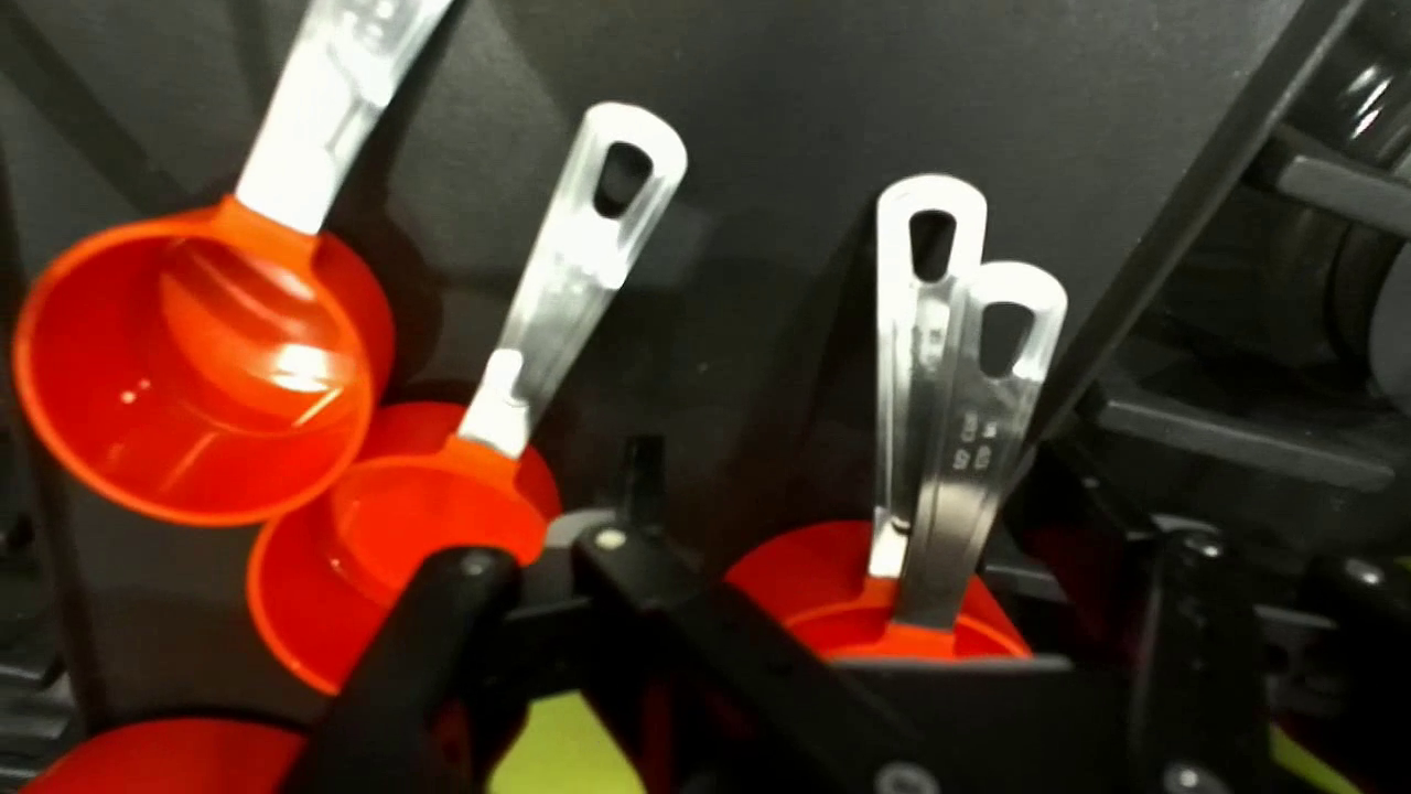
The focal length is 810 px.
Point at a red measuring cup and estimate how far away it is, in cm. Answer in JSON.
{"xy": [404, 497], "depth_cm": 19.3}
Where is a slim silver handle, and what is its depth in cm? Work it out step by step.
Location: (585, 251)
Opposite edges: (502, 453), (648, 112)
Apparent span = sqrt((648 - 502)^2 + (453 - 112)^2) = 371 px
Real span ≈ 7.1 cm
Distance from the camera = focal length * real span / apparent span = 810 * 7.1 / 371 = 15.5 cm
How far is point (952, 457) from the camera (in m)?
0.149
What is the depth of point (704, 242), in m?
0.165
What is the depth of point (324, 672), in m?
0.173
